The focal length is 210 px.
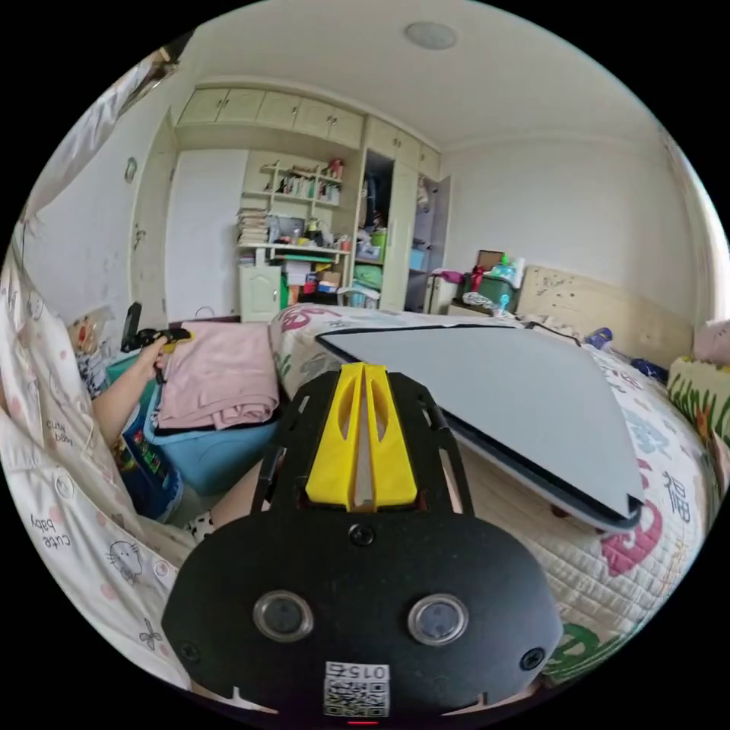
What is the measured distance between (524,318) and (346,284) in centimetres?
216.1

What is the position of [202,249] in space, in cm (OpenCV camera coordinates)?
(-206.7, -153.3, 202.5)

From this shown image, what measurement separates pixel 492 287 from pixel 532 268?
66.6cm

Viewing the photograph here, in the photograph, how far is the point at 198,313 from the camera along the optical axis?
2.32 m

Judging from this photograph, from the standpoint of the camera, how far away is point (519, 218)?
1954 millimetres

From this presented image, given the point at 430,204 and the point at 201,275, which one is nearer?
the point at 201,275

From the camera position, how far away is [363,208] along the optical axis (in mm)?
2419

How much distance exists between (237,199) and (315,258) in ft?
4.58

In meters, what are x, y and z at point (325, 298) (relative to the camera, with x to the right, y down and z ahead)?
(-0.507, -0.933, 2.685)

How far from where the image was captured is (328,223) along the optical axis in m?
2.72

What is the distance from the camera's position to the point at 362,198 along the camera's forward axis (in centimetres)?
233.9

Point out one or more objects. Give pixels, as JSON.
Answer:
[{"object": "blue bin", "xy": [209, 456]}, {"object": "bed", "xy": [654, 456]}]

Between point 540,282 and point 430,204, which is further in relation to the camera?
point 430,204

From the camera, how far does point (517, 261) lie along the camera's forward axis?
2.11 meters

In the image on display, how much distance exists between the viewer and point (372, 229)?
2.68 metres

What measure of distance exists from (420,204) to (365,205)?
1.10 meters

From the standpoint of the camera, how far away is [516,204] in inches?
75.05
